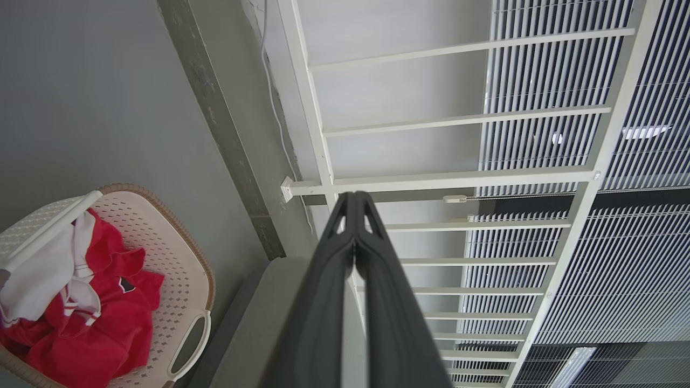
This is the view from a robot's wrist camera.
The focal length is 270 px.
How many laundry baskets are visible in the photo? There is one laundry basket visible.
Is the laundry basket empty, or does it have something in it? The laundry basket has some clothing in it.
What distance is the basket near (184, 259) from the camera at (cm)? about 45.8 cm
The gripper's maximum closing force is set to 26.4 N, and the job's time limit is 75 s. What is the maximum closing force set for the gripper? 26.4 N
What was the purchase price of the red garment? The purchase price of the red garment cannot be determined from the photo.
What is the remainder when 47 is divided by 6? The remainder when 47 is divided by 6 is 5.
distance camera the point at (115, 106)
Measure in cm. about 45.4 cm
Range to the point at (599, 281) (cm)? about 106.5 cm
Of the point at (624, 204) and the point at (62, 139), which is a longer way from the camera? the point at (624, 204)
